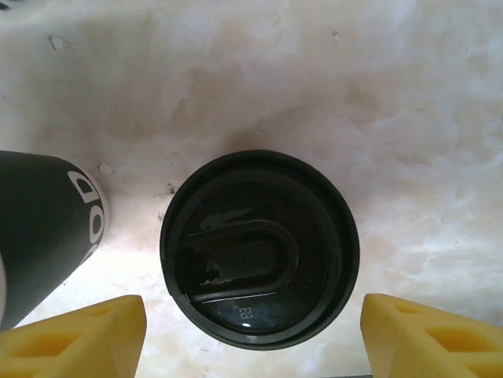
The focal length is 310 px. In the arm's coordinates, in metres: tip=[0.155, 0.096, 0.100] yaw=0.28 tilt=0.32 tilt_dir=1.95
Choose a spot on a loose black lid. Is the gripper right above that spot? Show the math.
Loose black lid: at (259, 248)
Going straight down, the gripper lands at: (256, 258)
Error right in the image ≈ 0.001 m
Error up in the image ≈ 0.004 m
Image right, in the arm's axes = (cos(yaw), sin(yaw)) = (cos(0.28), sin(0.28)) = (0.961, 0.276)
Image up, in the arm's axes = (-sin(yaw), cos(yaw)) = (-0.276, 0.961)
Move = error right * image right + error up * image up = 0.001 * (0.961, 0.276) + 0.004 * (-0.276, 0.961) = (0.000, 0.004) m
Goal = tip + move = (0.155, 0.096) + (0.000, 0.004) = (0.155, 0.100) m
Distance to move = sqrt(0.000^2 + 0.004^2) = 0.004 m
Lined up (within 0.02 m)? 0.004 < 0.02, so yes
